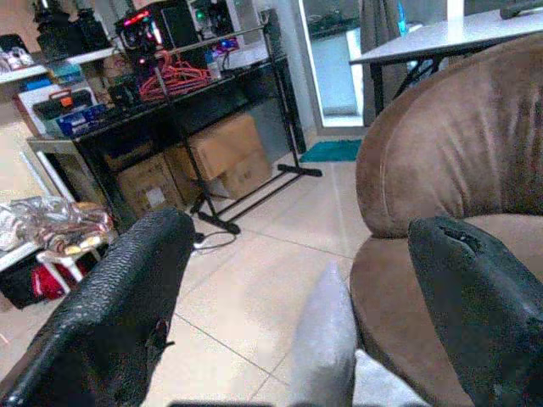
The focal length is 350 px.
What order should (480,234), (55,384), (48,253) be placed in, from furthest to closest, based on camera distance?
(48,253) > (480,234) > (55,384)

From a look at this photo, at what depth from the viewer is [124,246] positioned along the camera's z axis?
7.4 cm

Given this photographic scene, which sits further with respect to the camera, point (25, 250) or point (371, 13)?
point (371, 13)

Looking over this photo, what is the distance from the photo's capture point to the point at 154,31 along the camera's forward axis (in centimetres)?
158.0

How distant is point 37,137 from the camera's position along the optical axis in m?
1.66

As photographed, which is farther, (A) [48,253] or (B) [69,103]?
(B) [69,103]

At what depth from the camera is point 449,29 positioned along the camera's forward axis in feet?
3.92

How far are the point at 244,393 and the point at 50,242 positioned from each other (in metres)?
1.02

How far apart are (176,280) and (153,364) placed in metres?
0.02

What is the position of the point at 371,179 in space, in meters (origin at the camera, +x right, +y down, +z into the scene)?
(0.214, -0.056, 0.763)

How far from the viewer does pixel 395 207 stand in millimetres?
761

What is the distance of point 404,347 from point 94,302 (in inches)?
24.07

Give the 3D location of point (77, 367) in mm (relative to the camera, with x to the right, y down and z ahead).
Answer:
(-34, 28, 59)

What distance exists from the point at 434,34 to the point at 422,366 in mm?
1110

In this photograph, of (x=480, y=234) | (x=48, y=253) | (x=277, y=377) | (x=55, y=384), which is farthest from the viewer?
(x=48, y=253)

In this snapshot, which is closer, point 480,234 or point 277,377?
point 480,234

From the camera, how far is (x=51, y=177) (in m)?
1.63

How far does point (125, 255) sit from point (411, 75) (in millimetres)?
1254

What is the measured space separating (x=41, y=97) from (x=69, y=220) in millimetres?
713

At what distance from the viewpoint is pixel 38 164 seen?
1.79 metres

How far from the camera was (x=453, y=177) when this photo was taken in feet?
2.53

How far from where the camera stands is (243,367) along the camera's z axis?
104.1cm

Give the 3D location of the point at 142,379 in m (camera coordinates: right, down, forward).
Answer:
(-0.028, 0.036, 0.071)
